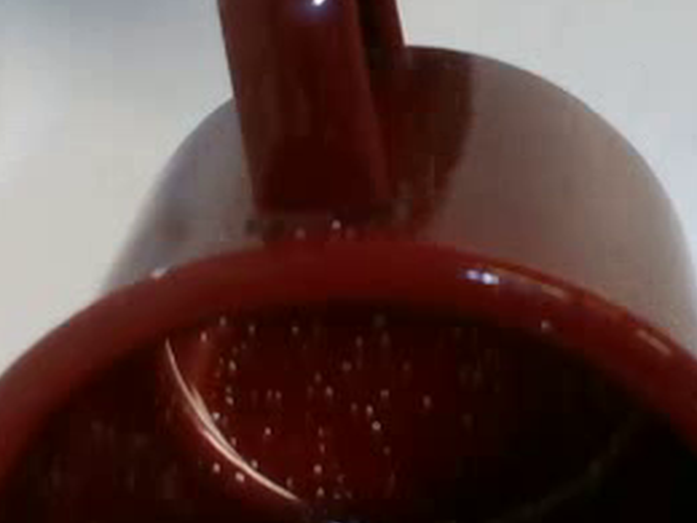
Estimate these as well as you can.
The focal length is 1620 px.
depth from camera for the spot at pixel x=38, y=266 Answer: 48.3 cm
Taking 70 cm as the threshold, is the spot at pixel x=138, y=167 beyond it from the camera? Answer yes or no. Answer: no
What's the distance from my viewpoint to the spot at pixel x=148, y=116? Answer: 48.6 cm
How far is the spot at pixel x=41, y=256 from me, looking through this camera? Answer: 48.3 cm
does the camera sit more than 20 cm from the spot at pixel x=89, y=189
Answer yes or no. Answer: yes
